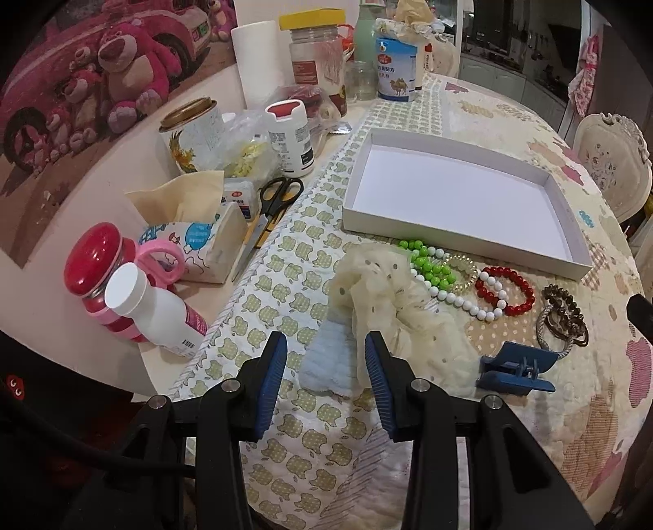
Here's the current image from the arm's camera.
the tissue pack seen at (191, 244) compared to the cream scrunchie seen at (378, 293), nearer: the cream scrunchie
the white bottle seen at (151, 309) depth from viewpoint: 158 mm
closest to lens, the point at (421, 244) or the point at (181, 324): the point at (181, 324)
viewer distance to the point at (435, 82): 623 mm
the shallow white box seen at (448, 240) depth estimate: 237 mm
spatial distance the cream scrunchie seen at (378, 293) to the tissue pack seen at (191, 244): 200 mm
